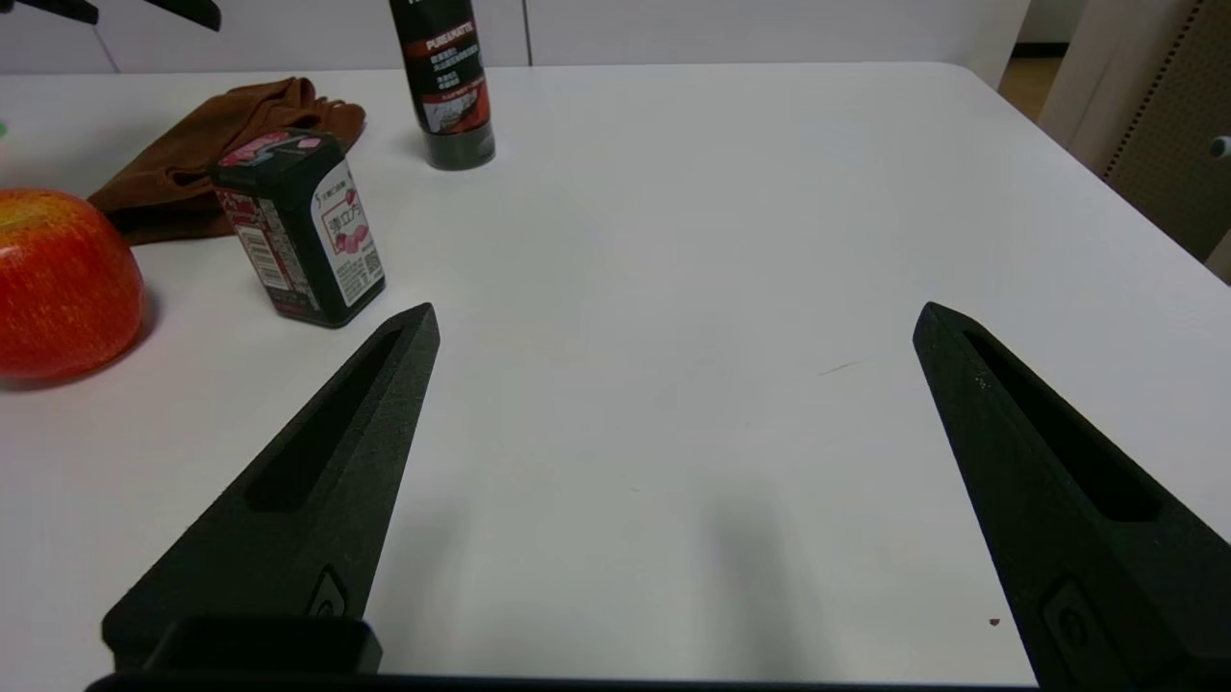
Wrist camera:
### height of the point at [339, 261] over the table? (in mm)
33

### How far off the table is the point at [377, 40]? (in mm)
26

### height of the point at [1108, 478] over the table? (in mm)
124

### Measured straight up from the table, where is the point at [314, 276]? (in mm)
32

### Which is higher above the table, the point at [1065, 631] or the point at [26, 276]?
point at [1065, 631]

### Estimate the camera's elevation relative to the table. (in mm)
189

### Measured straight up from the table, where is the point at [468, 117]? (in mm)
36

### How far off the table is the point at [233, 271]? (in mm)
0

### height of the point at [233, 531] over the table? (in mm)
129

